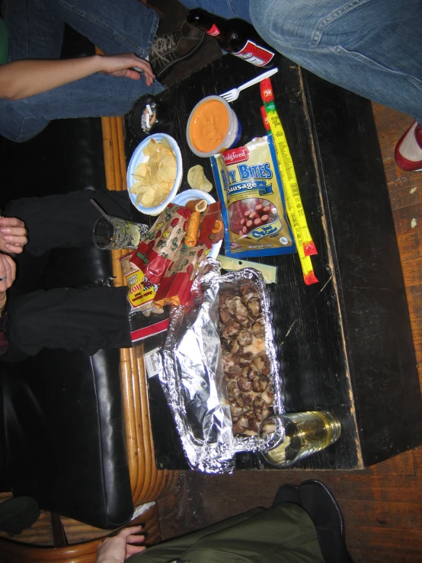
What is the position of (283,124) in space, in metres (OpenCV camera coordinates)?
(0.22, -0.48, 1.16)

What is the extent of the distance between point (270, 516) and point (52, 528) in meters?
1.19

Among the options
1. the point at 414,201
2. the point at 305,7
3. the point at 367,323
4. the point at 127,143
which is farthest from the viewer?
the point at 127,143

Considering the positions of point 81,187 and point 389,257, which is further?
point 81,187

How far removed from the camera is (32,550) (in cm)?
176

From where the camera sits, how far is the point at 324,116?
3.85ft

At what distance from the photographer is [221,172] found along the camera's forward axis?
1250mm

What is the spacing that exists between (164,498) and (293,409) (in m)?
1.47

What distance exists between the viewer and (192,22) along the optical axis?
121cm

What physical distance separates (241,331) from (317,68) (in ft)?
2.49

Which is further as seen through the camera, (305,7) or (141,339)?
(141,339)

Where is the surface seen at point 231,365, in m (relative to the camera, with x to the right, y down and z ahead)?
(0.07, 0.27, 1.21)

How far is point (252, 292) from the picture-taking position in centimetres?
121

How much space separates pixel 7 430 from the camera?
1.90 m

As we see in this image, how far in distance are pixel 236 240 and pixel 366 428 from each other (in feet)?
2.18

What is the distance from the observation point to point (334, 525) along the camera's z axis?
1585 mm

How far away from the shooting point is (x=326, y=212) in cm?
110

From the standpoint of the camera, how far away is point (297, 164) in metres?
1.13

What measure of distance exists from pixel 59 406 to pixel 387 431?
1334mm

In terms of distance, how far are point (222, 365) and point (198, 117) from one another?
0.82 metres

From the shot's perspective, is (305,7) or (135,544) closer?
(305,7)

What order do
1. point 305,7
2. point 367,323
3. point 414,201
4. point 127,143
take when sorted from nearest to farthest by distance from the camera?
point 305,7 < point 367,323 < point 414,201 < point 127,143

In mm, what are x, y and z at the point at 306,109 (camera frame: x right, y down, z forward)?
(282, -509, 1131)
